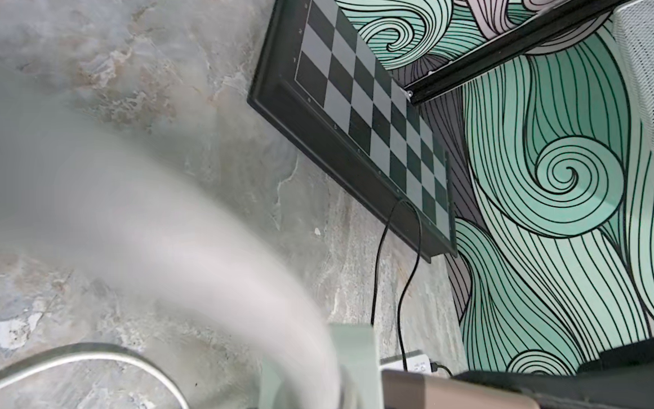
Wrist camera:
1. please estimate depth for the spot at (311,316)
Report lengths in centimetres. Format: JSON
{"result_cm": 6.4}
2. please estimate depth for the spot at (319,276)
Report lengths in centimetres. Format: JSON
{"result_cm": 35.7}
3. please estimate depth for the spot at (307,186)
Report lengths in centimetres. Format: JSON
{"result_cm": 37.8}
